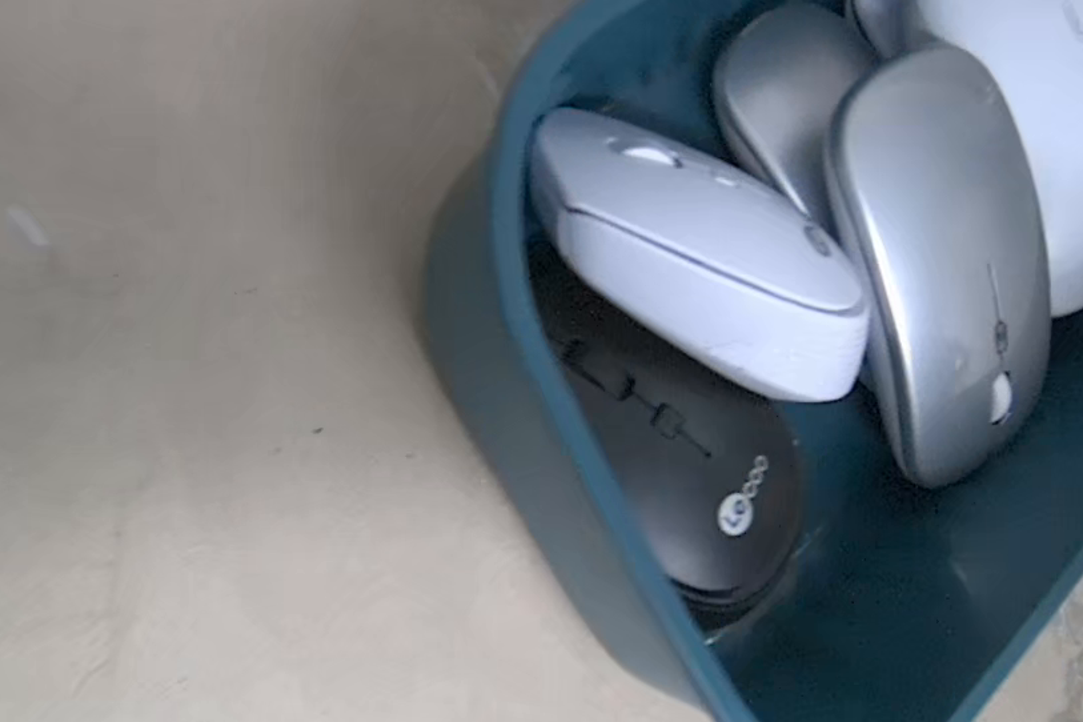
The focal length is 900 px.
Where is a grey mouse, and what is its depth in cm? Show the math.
Position in the image: (926, 163)
Opposite edges: (907, 54), (984, 460)
Size in the image = sqrt((984 - 907)^2 + (460 - 54)^2) = 413 px
True size ≈ 10.0 cm
Depth = focal length * true size / size in the image = 900 * 10.0 / 413 = 21.8 cm
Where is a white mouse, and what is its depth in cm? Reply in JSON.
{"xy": [686, 240], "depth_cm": 18.9}
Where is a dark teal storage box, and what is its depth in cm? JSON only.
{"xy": [846, 685], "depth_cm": 21.7}
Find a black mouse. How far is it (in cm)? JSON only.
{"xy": [694, 434], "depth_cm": 20.6}
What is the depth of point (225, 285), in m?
0.191
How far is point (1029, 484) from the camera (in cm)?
24.7
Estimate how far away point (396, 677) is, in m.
0.204
